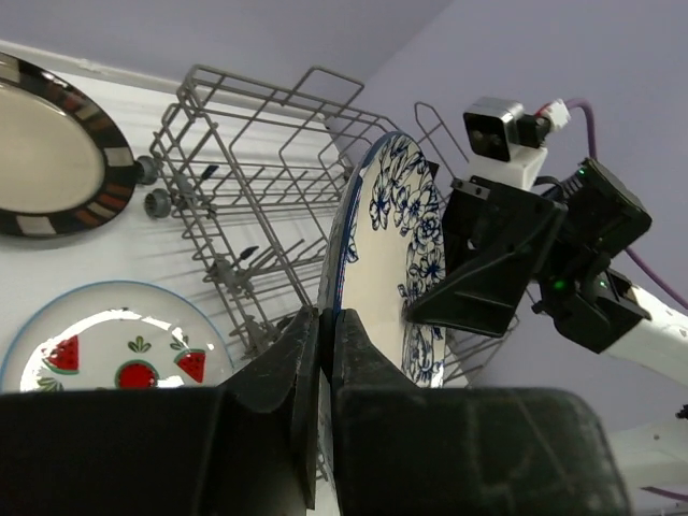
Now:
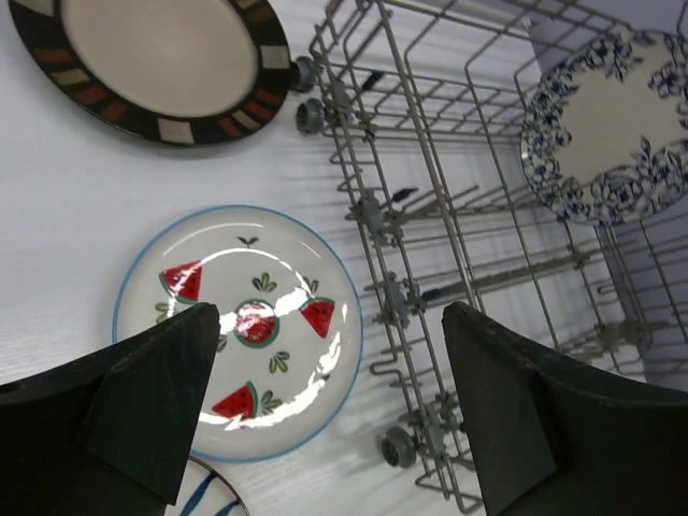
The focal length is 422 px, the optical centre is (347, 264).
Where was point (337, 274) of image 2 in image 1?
[204, 329]
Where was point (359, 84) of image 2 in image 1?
[197, 174]
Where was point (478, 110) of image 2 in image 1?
[295, 184]
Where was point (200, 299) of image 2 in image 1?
[81, 369]
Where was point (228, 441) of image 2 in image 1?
hidden
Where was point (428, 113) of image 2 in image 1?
[256, 191]
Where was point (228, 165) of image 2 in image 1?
[89, 249]
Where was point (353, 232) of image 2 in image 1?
[212, 293]
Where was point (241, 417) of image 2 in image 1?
hidden
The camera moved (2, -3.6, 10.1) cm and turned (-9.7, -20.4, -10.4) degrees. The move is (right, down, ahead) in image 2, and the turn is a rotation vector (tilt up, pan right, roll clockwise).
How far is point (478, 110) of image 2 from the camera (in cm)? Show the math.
Same point in image 1: (295, 184)
Lens distortion: small
Without the rotation = (295, 184) rotated by (9.7, 20.4, 10.4) degrees = (472, 109)
Shift in x = 472 - 478 = -6 px, too small to triangulate
Depth: about 56.1 cm
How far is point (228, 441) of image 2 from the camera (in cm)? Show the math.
Same point in image 1: hidden, so can't triangulate
Depth: about 31.7 cm
